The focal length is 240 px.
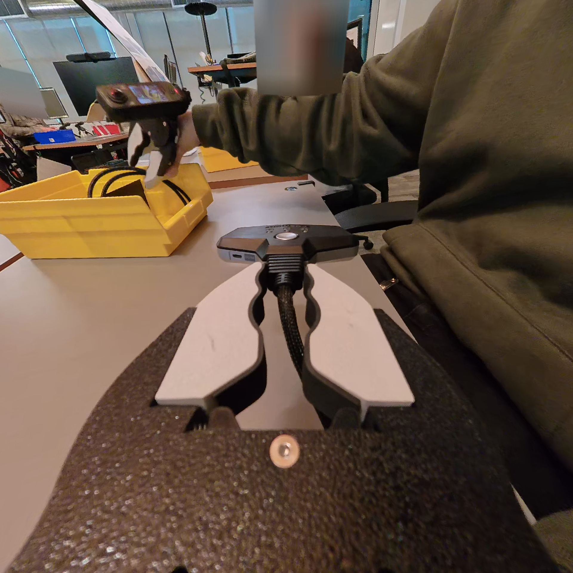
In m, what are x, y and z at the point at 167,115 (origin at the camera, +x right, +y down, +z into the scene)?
(-0.188, -0.270, 0.379)

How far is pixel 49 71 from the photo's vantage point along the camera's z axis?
4.871 m

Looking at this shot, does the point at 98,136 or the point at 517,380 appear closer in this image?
the point at 517,380

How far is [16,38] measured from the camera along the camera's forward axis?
4580 millimetres

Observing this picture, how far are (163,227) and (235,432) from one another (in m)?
0.372

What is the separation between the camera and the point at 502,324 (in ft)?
0.667

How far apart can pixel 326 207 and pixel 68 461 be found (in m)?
0.534

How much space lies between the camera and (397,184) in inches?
114.96

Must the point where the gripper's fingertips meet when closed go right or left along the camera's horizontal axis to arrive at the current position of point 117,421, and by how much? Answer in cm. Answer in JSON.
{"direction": "left", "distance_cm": 4.0}

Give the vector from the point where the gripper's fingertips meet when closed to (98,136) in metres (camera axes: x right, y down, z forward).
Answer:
(-2.283, -1.809, 2.779)

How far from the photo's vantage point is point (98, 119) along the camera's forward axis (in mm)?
2870

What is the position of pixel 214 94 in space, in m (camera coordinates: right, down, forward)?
(-0.941, -2.517, 3.151)

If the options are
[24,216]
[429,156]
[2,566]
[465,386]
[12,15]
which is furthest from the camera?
[12,15]

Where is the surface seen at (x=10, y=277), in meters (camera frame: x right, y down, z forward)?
(-0.435, -0.013, 0.379)

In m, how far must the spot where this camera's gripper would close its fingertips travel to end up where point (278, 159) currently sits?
0.362

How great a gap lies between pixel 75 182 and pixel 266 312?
545 mm

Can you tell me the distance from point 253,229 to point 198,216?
0.329 metres

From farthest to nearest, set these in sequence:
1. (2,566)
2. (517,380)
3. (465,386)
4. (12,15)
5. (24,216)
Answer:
1. (12,15)
2. (24,216)
3. (465,386)
4. (517,380)
5. (2,566)

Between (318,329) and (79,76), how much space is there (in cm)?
722.7

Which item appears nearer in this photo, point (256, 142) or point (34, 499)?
point (34, 499)

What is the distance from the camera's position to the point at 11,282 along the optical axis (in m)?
0.367

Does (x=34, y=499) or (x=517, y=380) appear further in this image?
(x=517, y=380)

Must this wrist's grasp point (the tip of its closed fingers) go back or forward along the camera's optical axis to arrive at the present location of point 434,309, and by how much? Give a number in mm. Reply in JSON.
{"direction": "forward", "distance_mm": 135}

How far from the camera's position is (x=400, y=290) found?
31.6cm

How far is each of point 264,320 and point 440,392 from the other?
212 millimetres

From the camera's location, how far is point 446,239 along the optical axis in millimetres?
295

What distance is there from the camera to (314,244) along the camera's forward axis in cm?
15.8
